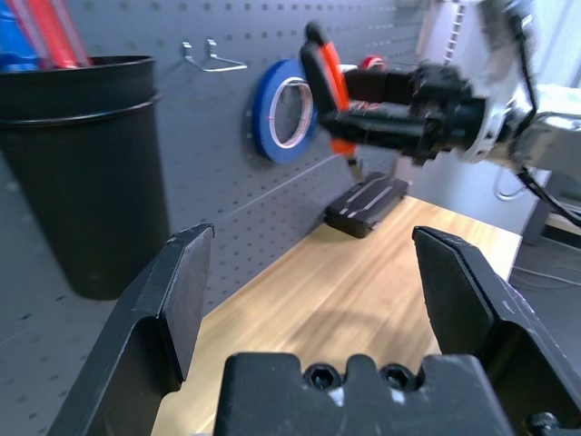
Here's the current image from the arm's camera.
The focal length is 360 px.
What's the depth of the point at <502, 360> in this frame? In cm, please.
About 7.9 centimeters from the camera.
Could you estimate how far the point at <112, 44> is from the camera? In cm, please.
About 24.2 centimeters from the camera.
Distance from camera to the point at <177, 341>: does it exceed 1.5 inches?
Yes
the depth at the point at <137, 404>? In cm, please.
Around 7.4 centimeters.
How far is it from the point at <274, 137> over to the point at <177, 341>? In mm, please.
It comes to 338 millimeters.
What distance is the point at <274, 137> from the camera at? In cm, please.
I'd estimate 40.2 centimeters.
